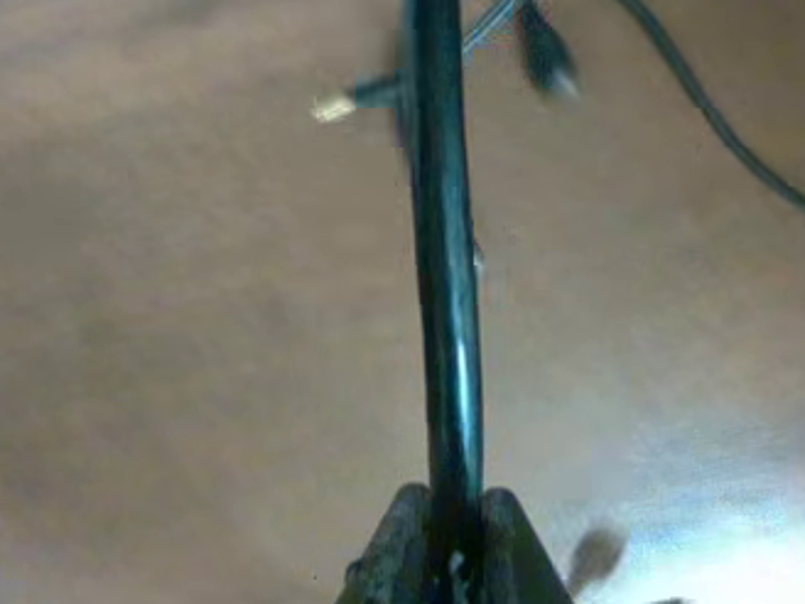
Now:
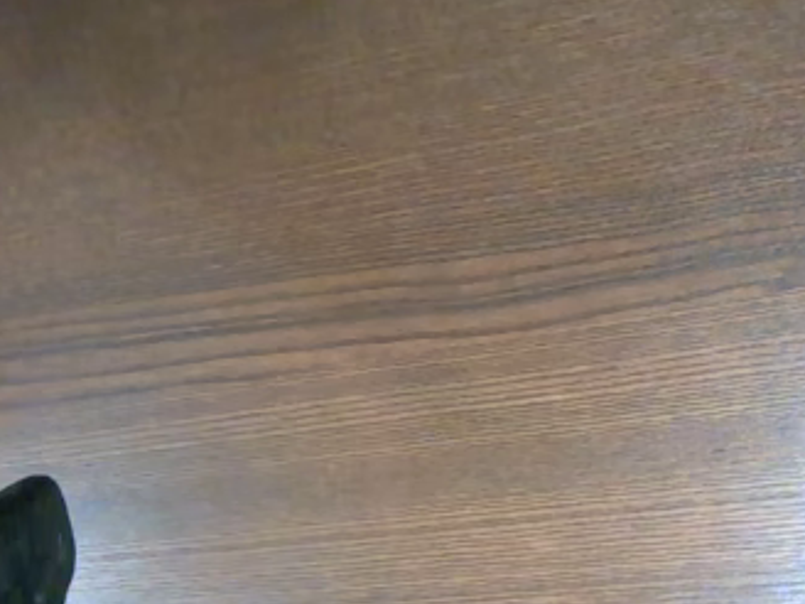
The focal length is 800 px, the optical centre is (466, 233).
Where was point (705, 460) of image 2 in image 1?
out of view
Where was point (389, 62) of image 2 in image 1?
[261, 439]
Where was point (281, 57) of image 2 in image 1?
[165, 445]
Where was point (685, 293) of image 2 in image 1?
hidden
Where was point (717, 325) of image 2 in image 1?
out of view
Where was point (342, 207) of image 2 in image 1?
[230, 566]
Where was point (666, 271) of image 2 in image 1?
hidden
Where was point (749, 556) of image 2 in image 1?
out of view
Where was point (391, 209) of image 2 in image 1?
[273, 561]
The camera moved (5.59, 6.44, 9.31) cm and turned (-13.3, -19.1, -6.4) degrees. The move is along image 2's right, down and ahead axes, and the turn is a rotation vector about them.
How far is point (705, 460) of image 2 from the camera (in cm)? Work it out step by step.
In image 1: out of view, so can't triangulate
Depth by eye ≈ 28.2 cm
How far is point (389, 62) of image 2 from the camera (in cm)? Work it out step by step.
In image 1: (261, 439)
Lens distortion: small
Without the rotation = (261, 439) rotated by (13.3, 19.1, 6.4) degrees = (525, 236)
Parallax in y = 236 − 62 = 174 px
Pixels from centre = 236 − 233 = 3 px
Depth = (focal length × move down − pixels from centre × move ahead) ÷ parallax = (800 × 6.44 − 3 × 9.31) ÷ 174 = (5152 − 27.93) ÷ 174 = 5124.07 ÷ 174 = 29.4 cm
